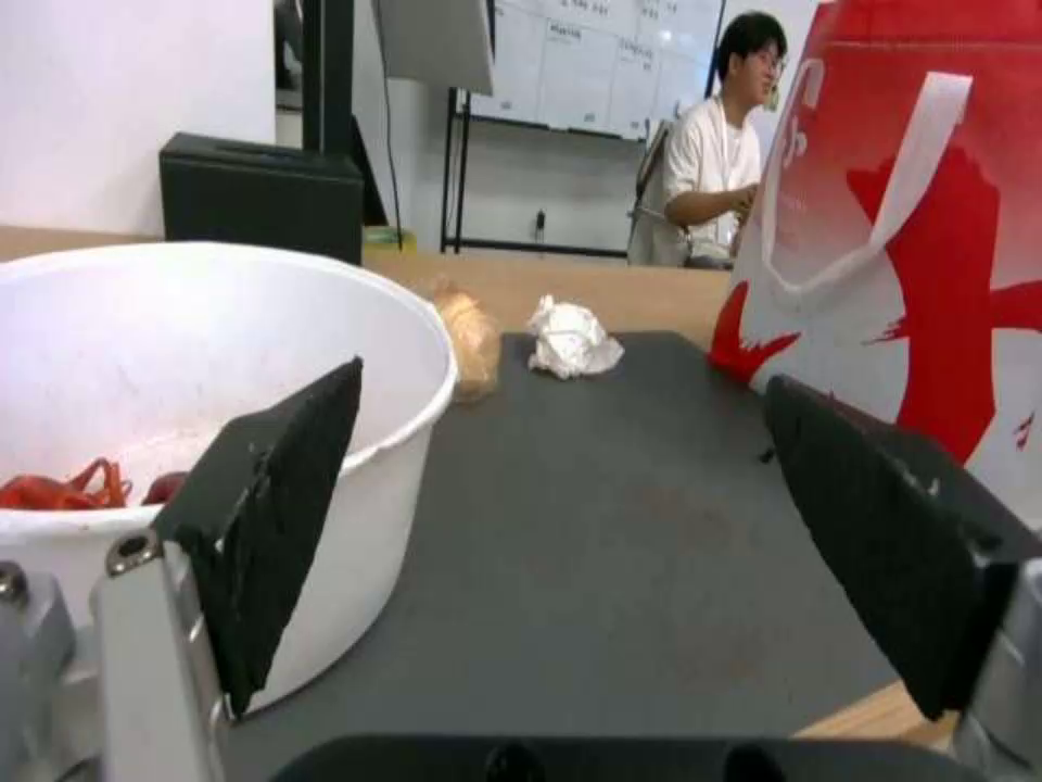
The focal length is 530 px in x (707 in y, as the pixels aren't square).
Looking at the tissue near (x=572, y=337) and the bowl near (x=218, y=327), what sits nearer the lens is the bowl.
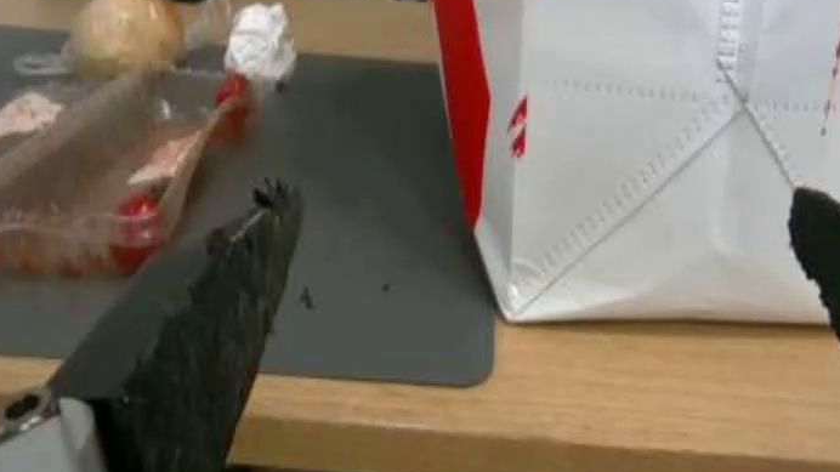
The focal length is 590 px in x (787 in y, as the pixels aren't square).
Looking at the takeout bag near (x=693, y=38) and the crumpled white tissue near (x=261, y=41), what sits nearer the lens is the takeout bag.
